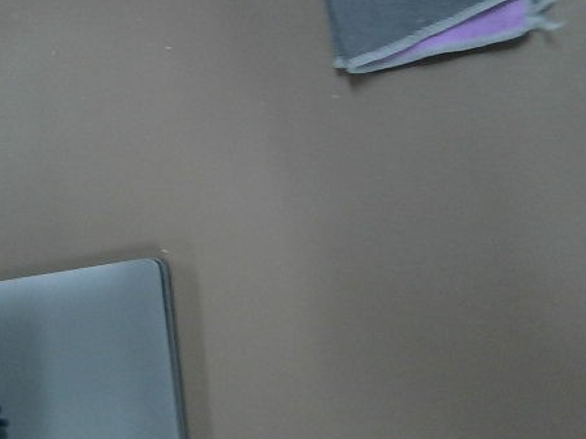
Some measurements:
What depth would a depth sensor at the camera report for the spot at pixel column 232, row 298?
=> Seen from the camera, the spot at pixel column 232, row 298 lies at a depth of 0.396 m.
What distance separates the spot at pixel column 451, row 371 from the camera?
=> From the lens, the spot at pixel column 451, row 371 is about 0.354 m away.
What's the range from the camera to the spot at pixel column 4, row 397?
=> Looking through the camera, the spot at pixel column 4, row 397 is about 0.443 m away.
